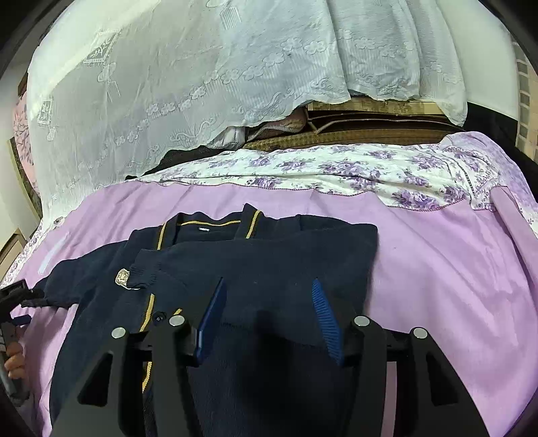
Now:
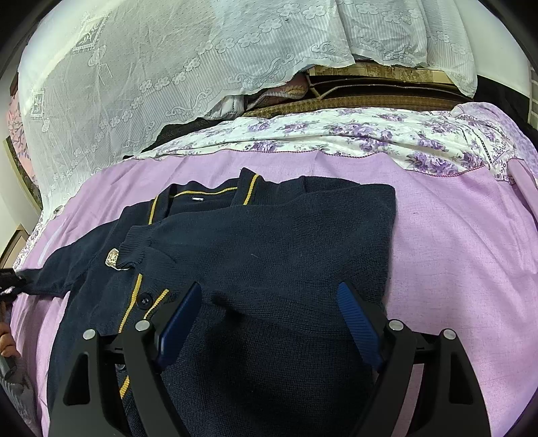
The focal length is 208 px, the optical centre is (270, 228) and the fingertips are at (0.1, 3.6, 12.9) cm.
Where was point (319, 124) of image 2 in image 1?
[315, 163]
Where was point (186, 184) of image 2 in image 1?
[192, 214]
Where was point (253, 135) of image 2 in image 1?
[254, 170]
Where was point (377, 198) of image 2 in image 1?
[361, 236]
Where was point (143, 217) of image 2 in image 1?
[152, 242]
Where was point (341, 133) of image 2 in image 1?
[334, 173]
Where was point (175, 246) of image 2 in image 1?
[185, 272]
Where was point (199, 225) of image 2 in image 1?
[206, 254]
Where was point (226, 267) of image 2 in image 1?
[232, 292]
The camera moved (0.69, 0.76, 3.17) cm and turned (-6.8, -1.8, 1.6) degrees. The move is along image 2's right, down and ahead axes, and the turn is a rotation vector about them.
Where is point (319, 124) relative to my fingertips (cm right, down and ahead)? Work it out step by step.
Match in image 1: (315, 163)
Lens distortion: too large to triangulate
Estimated depth ≈ 27.8 cm
Right of the camera ≈ 7.4 cm
Down from the camera ≈ -15.7 cm
From the fingertips = (right, down, depth) - fingertips = (7.4, -15.7, 27.8) - (0.1, 3.6, 12.9) = (7.3, -19.3, 14.9) cm
Between the fingers? no
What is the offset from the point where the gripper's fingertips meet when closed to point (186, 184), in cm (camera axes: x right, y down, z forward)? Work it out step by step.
Match in image 1: (192, 214)
Lens distortion: too large to triangulate
Estimated depth ≈ 27.3 cm
Right of the camera ≈ -12.0 cm
Down from the camera ≈ -6.3 cm
From the fingertips = (right, down, depth) - fingertips = (-12.0, -6.3, 27.3) - (0.1, 3.6, 12.9) = (-12.1, -9.9, 14.4) cm
Between the fingers? no
